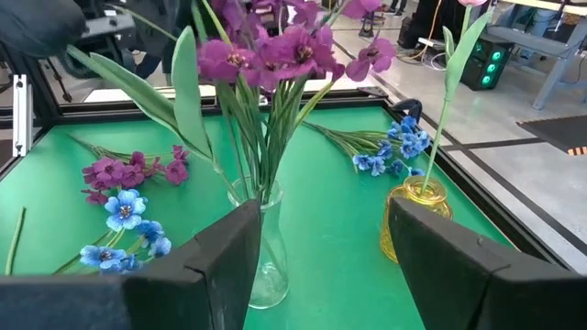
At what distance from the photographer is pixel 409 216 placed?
0.088 m

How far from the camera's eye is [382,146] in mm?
525

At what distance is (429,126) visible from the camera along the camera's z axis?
7.691ft

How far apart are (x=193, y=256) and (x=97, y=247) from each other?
296mm

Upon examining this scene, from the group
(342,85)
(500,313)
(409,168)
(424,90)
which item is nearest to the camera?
(500,313)

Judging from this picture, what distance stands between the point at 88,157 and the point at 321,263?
1.469 ft

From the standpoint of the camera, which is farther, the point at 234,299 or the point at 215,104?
the point at 215,104

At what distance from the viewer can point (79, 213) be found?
1.357 ft

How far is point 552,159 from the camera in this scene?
6.554 feet

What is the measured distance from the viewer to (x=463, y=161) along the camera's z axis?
1.948 metres

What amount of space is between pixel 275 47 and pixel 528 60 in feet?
13.032

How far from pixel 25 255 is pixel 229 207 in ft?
0.819

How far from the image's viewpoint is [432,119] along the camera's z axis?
243.2 centimetres

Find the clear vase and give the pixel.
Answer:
(261, 267)

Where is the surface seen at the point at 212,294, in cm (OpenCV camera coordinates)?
(-1.6, 2.7, 6.0)

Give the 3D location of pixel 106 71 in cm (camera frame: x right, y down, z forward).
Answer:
(-10.3, -5.1, 16.4)

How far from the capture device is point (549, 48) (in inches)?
99.78

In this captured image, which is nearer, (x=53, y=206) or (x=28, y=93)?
(x=53, y=206)
